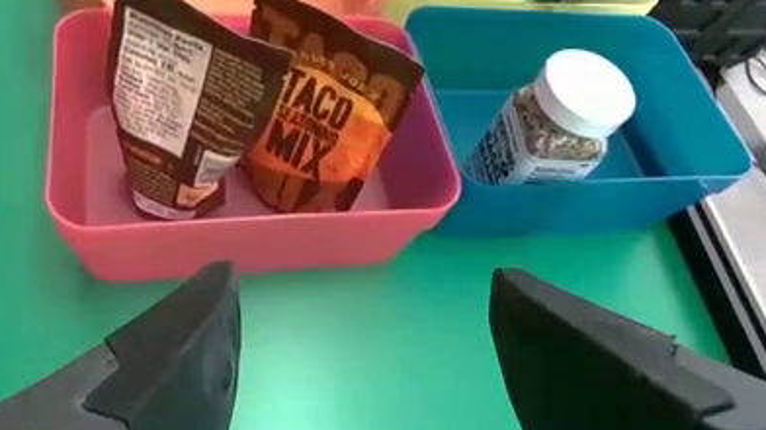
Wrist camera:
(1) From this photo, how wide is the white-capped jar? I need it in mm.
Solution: 52 mm
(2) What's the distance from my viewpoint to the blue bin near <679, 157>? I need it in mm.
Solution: 395 mm
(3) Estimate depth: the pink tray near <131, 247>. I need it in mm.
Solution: 272 mm
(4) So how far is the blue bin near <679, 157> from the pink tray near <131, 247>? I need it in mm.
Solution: 333 mm
